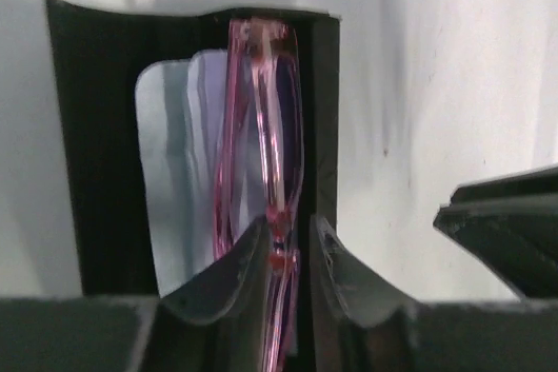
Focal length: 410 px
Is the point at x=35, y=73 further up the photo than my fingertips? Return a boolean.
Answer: True
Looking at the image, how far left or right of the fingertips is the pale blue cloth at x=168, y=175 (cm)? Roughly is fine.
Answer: left: 4
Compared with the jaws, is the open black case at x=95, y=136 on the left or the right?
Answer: left
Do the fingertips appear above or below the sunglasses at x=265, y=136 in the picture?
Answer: Below
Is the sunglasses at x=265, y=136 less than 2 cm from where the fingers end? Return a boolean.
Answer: False
